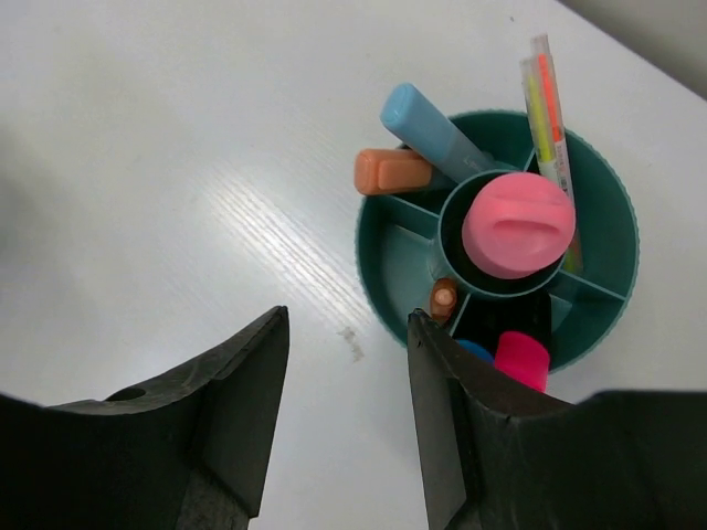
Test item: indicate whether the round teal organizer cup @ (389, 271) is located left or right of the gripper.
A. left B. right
B
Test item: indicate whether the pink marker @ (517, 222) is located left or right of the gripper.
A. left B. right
B
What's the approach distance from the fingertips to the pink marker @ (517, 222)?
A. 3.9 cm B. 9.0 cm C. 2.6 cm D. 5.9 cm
A
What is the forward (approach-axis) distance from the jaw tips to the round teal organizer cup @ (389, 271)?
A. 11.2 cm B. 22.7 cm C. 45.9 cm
A
